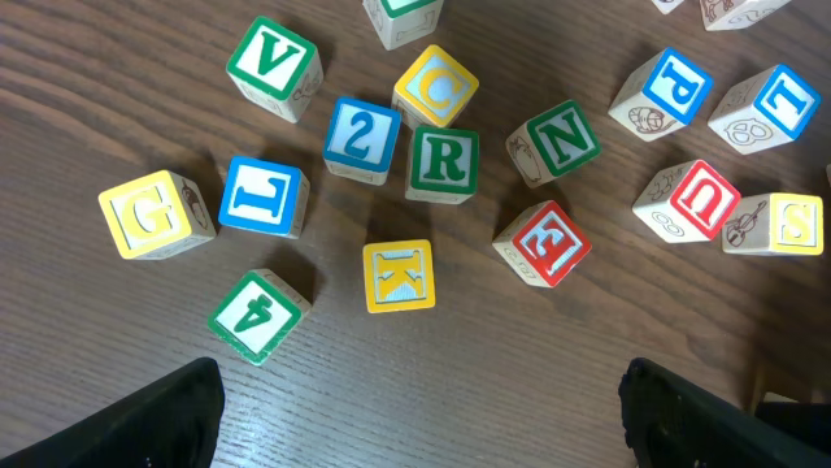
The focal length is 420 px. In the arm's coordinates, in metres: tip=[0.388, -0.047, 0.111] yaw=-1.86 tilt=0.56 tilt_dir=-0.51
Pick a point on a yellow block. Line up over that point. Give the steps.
Yellow block: at (399, 281)
Spot straight below the gripper: (383, 322)
Offset right in the picture ≈ 0.005 m
Offset up in the picture ≈ 0.021 m
Picture right, in the arm's axes = (cos(yaw), sin(yaw)) = (cos(-1.86), sin(-1.86)) = (-0.285, -0.958)
Picture up, in the arm's axes = (-sin(yaw), cos(yaw)) = (0.958, -0.285)
Move = offset right · picture right + offset up · picture up = 0.005 · (-0.285, -0.958) + 0.021 · (0.958, -0.285) = (0.019, -0.011) m
Goal = tip + move = (0.388, -0.047) + (0.019, -0.011) = (0.407, -0.058) m
Length of the move = √(0.019² + (-0.011)²) = 0.022 m
Already lined up (within 0.02 m)? 0.022 ≥ 0.02, so no
